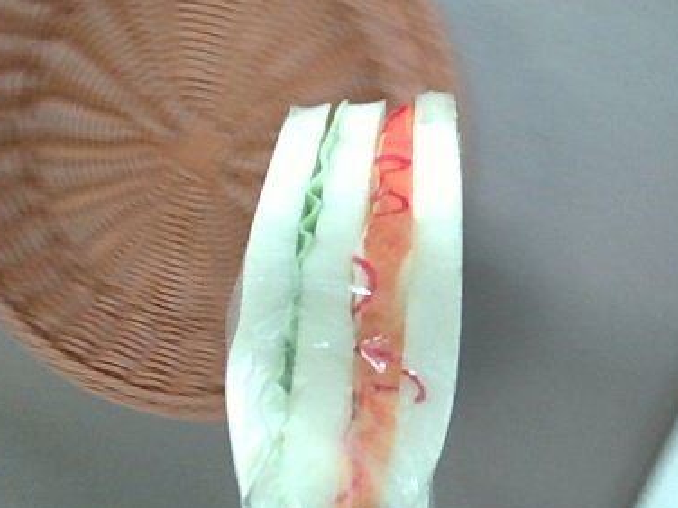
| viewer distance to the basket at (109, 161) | 42.4 centimeters |
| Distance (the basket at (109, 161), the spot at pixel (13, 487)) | 24.8 centimeters |
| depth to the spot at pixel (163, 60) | 40.9 centimeters |
